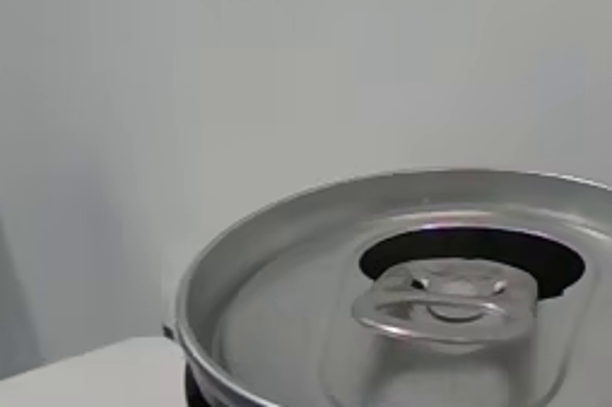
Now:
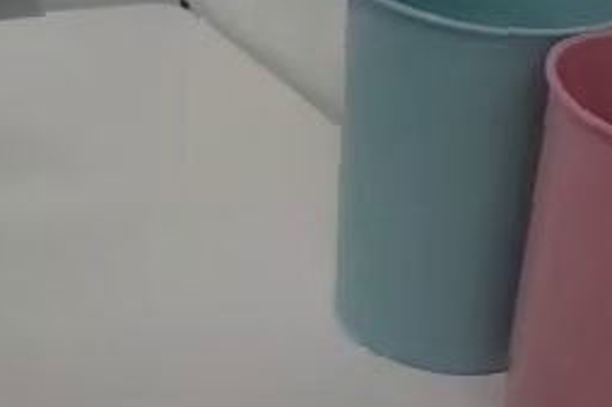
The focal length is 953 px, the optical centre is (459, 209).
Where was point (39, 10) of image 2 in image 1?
[37, 343]
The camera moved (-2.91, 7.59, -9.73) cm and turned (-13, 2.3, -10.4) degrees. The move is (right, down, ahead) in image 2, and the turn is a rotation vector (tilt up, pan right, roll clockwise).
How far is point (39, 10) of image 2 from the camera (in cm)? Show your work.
In image 1: (37, 343)
Lens distortion: small
Without the rotation = (37, 343) rotated by (13, -2.3, 10.4) degrees = (-9, 44)
Disparity in x = -9 - 39 = -48 px
Pixels from centre = -9 - 459 = -468 px
Depth = (focal length × move right - pixels from centre × move ahead) / disparity = (953 × (-2.91) - (-468) × (-9.73)) / (-48) = (-2773.23 - 4553.64) / (-48) = -7326.87 / (-48) = 152.6 cm
